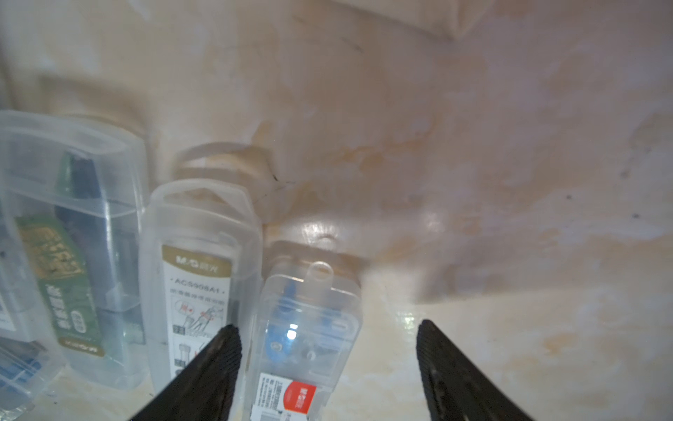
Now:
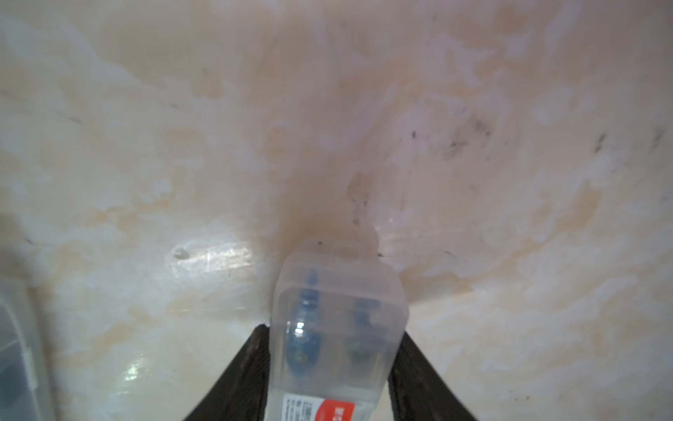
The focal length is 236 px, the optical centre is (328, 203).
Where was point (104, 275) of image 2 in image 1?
[330, 216]
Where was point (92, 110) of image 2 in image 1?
[379, 36]
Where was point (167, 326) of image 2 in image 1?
[370, 272]
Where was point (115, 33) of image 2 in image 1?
out of view
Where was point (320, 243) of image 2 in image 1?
[568, 197]
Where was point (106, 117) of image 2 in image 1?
[390, 44]
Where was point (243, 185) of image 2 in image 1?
[508, 124]
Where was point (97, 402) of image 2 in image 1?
hidden
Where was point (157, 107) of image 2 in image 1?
[449, 31]
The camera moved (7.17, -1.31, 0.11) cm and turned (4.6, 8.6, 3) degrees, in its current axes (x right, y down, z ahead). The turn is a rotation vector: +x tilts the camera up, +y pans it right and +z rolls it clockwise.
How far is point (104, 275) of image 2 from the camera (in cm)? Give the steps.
Match in image 1: (330, 216)
Lens distortion: small
With the camera's turn undone = (330, 216) rotated by (-4.6, -8.6, -3) degrees = (295, 236)
Parallax in x = 295 - 104 = 191 px
Pixels from centre = 295 - 328 = -33 px
Depth = (focal length * move right - pixels from centre * move ahead) / parallax = (236 * 7.17 - (-33) * 0.11) / 191 = (1692.12 - (-3.63)) / 191 = 1695.75 / 191 = 8.9 cm
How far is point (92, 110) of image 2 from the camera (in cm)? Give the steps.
Match in image 1: (379, 36)
Lens distortion: small, but non-square pixels can throw off triangulation
Depth by eye ≈ 7.0 cm
